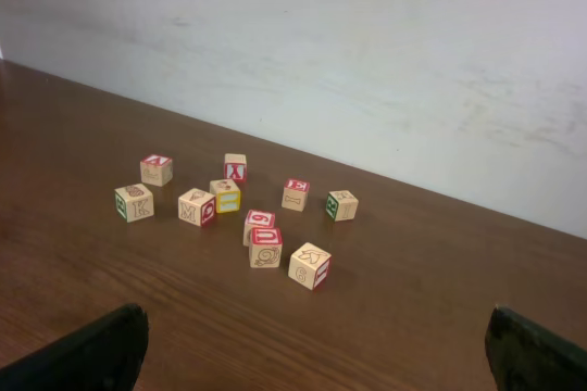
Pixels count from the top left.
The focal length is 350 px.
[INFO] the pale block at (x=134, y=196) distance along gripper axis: 11.0 in
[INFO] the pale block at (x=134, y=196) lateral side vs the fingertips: left
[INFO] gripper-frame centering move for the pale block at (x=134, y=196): 8.0 in to the left / 3.6 in down
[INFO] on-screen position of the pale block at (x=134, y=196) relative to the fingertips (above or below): above
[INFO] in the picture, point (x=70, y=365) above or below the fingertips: below
